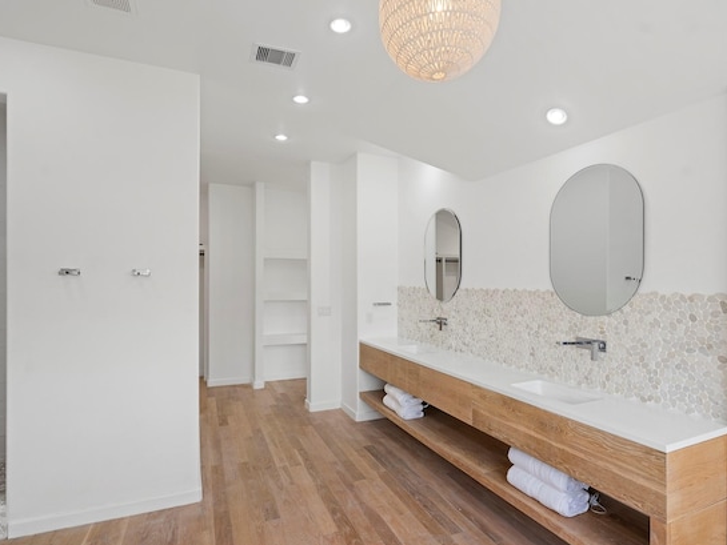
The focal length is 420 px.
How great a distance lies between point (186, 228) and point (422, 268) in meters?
2.22

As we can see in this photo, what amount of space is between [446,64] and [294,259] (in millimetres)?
5068

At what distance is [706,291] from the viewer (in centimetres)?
188

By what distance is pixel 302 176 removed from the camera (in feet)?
17.3

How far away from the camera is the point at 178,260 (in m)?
2.68

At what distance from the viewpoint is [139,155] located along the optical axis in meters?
2.61

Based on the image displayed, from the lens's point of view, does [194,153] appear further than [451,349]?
No

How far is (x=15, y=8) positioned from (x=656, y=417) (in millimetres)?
3647

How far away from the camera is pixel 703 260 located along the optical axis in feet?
6.21

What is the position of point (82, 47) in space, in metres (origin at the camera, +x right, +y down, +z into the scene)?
(-1.63, -1.30, 2.44)

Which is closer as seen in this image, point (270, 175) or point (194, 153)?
point (194, 153)

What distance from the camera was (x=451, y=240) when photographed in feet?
12.1

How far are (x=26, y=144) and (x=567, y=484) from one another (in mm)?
3435

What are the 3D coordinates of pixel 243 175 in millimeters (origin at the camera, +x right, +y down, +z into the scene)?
(-1493, -1213, 5238)

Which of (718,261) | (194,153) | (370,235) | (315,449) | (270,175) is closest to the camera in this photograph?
(718,261)

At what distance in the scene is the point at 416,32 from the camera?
3.88 ft

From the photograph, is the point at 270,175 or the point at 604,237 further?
the point at 270,175

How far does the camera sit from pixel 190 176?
2720mm

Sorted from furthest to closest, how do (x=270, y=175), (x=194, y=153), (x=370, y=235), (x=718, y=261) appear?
(x=270, y=175) > (x=370, y=235) > (x=194, y=153) > (x=718, y=261)

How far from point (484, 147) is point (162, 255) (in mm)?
2240

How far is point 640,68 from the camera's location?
187 cm

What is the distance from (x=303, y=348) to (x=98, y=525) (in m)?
3.79

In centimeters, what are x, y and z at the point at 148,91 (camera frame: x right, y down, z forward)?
(-134, -113, 264)
